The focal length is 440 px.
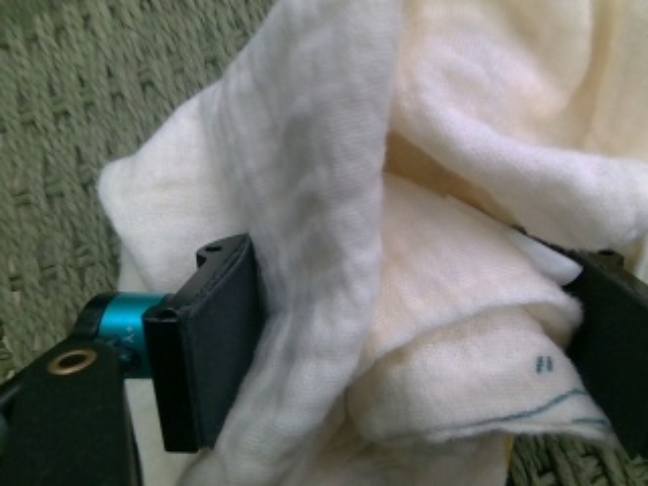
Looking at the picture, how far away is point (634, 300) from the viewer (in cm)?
7.3

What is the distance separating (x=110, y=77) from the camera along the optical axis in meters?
0.139

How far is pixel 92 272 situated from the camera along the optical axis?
0.124 metres

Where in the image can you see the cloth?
[460,308]

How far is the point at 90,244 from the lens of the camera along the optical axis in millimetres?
125

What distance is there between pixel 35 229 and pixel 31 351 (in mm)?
34

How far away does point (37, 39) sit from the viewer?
14.5 centimetres

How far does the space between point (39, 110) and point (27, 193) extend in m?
0.027

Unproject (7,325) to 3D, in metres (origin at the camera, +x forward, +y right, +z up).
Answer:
(0.128, -0.088, -0.023)

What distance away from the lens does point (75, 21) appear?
5.69 inches

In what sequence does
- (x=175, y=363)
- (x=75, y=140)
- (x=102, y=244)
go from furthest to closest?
(x=75, y=140), (x=102, y=244), (x=175, y=363)

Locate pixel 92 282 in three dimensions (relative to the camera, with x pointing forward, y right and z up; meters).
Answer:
(0.123, -0.062, -0.011)

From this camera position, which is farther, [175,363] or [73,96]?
[73,96]

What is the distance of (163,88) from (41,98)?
39mm

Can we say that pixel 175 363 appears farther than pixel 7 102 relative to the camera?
No

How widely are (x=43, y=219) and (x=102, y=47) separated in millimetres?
56

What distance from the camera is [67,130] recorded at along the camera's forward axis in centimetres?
13.7

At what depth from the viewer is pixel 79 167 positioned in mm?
134
